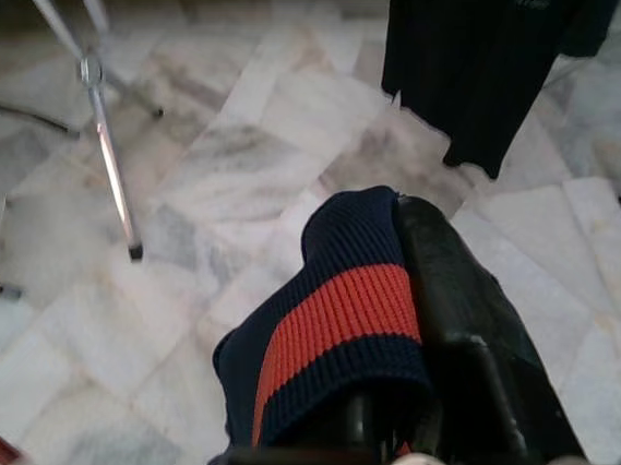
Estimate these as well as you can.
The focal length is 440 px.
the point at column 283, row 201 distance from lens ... 38.4 in
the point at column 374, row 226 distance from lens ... 2.8 in
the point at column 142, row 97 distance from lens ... 41.2 in
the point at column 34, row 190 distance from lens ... 39.5 in
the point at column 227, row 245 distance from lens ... 36.1 in
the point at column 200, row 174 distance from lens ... 40.4 in
